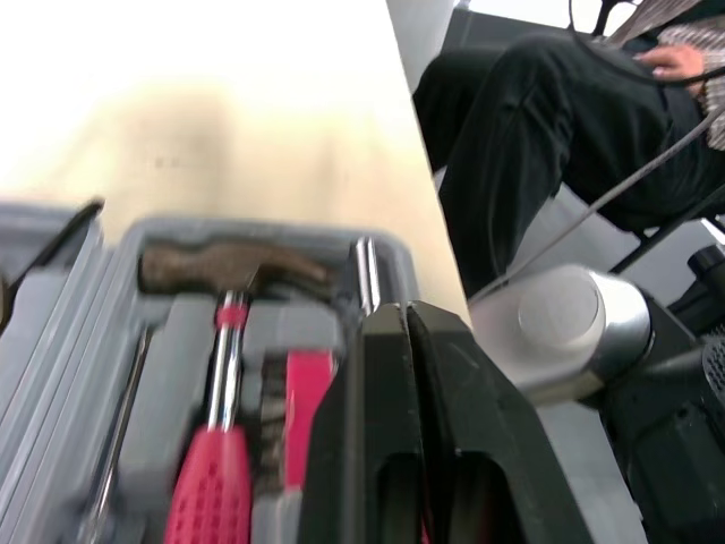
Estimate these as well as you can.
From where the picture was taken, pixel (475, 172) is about 773 millimeters away.
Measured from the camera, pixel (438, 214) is 245 millimeters away.
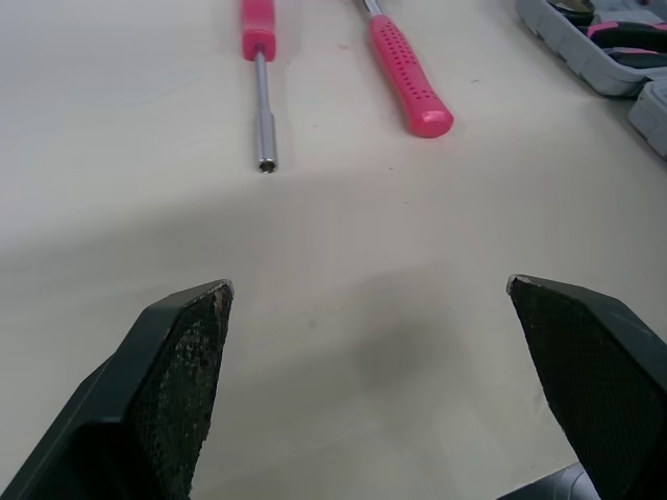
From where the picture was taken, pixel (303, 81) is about 204 millimeters away.
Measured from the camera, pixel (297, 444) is 116 millimeters away.
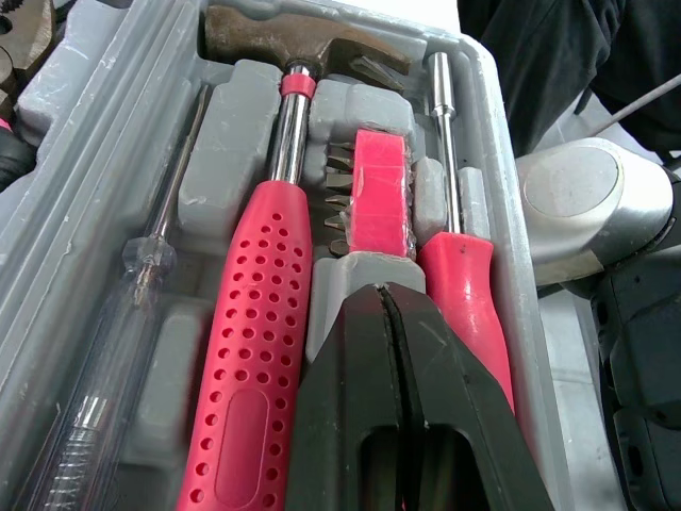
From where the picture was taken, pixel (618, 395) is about 219 millimeters away.
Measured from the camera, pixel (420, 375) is 63 millimeters away.
